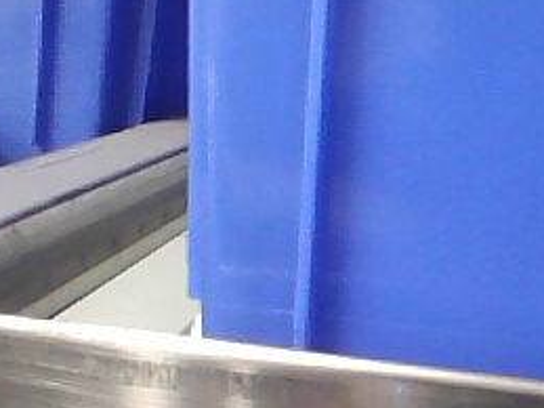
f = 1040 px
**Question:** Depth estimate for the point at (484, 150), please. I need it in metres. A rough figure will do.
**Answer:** Close to 0.22 m.

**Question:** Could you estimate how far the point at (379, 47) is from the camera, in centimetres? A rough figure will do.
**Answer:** That's 22 cm.

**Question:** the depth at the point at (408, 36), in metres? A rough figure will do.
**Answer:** That's 0.21 m.

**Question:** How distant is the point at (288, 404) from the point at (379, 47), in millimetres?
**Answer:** Straight line: 77 mm.

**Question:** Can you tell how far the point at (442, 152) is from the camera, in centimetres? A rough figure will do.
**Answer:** The point at (442, 152) sits about 22 cm away.

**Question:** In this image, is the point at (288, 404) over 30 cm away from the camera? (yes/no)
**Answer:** No.

